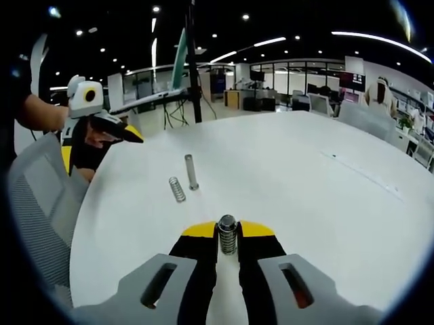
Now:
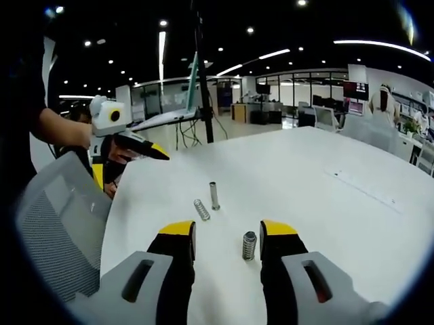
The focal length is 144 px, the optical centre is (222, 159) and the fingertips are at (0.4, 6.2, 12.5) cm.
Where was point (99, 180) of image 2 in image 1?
[66, 163]
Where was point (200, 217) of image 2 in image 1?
[175, 197]
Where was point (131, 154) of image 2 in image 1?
[106, 137]
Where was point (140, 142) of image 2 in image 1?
[114, 124]
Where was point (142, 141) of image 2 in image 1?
[116, 123]
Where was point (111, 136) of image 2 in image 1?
[86, 118]
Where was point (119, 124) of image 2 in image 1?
[94, 105]
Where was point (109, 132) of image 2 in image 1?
[84, 113]
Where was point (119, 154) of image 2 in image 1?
[96, 138]
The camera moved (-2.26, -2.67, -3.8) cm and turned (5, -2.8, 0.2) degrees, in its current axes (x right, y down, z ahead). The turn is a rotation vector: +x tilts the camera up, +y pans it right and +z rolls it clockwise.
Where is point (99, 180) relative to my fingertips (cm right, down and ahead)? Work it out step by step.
Same point in image 1: (66, 163)
Lens distortion: too large to triangulate
Estimated depth ≈ 15.2 cm
Right of the camera ≈ -18.1 cm
Down from the camera ≈ 3.1 cm
From the fingertips = (right, down, depth) − fingertips = (-18.1, 3.1, 15.2) − (0.4, 6.2, 12.5) = (-18.5, -3.1, 2.7) cm
Between the fingers? no
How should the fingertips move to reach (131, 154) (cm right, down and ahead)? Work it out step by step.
Same point in image 1: (106, 137)
Lens distortion: too large to triangulate
Estimated depth ≈ 25.8 cm
Right of the camera ≈ -19.1 cm
Down from the camera ≈ -1.2 cm
From the fingertips = (right, down, depth) − fingertips = (-19.1, -1.2, 25.8) − (0.4, 6.2, 12.5) = (-19.5, -7.4, 13.3) cm
Between the fingers? no
